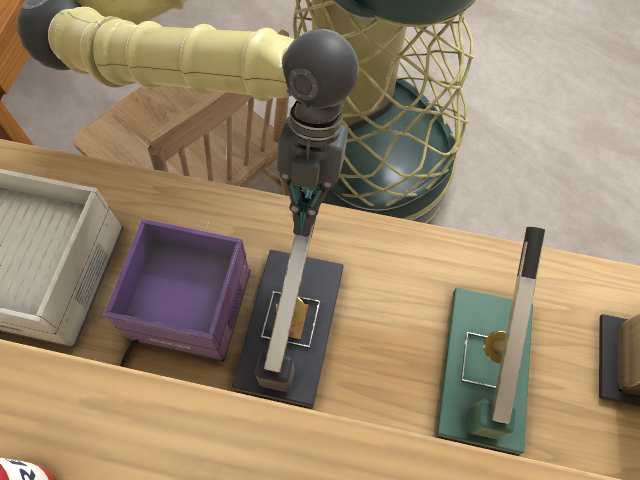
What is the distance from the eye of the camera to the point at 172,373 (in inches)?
35.89

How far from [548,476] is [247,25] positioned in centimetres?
233.4

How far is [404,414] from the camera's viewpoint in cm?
89.1

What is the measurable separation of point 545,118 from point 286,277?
5.659ft

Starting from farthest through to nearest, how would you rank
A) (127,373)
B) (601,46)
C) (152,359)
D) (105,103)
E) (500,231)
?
(601,46) > (105,103) > (500,231) > (152,359) > (127,373)

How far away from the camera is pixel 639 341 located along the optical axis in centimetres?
86.6

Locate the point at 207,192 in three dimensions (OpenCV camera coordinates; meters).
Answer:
(-0.206, -0.087, 1.052)

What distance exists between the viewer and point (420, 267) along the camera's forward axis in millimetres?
997

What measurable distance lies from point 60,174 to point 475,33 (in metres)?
1.88

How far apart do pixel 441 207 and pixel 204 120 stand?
111.1 cm

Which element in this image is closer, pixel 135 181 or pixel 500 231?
pixel 135 181

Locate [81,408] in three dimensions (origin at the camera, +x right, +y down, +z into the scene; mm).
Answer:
(-136, 96, 327)

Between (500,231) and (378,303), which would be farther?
(500,231)

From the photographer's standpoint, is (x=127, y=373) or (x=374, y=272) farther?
(x=374, y=272)

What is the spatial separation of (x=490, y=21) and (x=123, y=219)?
1955 millimetres

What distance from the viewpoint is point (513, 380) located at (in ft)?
2.56

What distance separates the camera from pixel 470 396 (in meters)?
0.89

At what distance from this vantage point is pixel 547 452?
87.2cm

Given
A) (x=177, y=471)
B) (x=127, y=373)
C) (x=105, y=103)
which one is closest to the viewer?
(x=177, y=471)

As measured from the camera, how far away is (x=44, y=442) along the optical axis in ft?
1.05

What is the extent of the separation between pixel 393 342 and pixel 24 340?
23.52 inches

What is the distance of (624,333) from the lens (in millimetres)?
917

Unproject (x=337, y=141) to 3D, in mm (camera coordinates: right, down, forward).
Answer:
(21, -121, 704)
